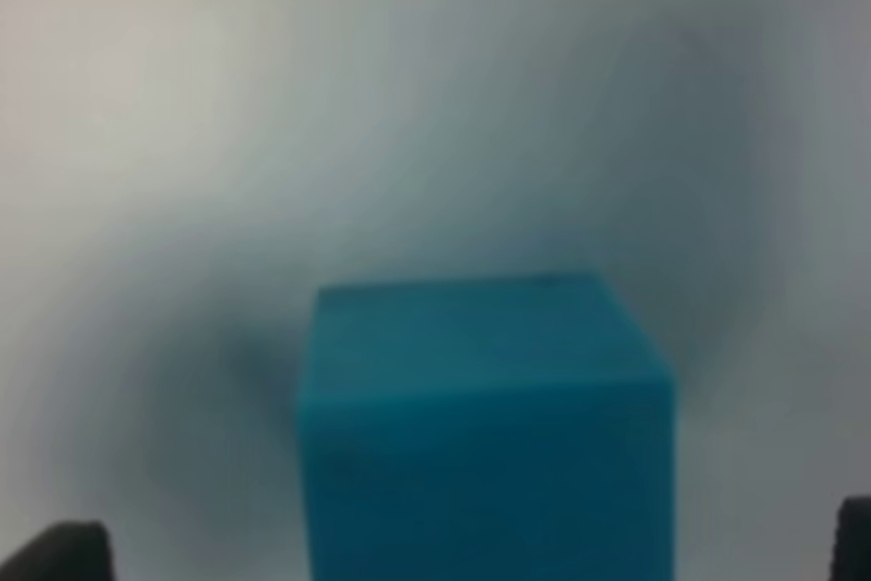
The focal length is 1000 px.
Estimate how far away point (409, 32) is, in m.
0.132
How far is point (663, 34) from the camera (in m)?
0.134
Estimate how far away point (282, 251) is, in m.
0.139
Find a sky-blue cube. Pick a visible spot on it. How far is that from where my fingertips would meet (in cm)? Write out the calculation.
Where the fingertips would meet: at (461, 568), depth ≈ 12.0 cm
Sky-blue cube: at (486, 488), depth ≈ 10.5 cm
Ahead = object depth − fingertip depth = 10.5 − 12.0 = -1.5 cm
Right of the fingertips ≈ 0.2 cm
Down from the fingertips ≈ -1.2 cm
Distance = √(ahead² + right² + down²) = √((-1.5)² + 0.2² + (-1.2)²) = 1.9 cm
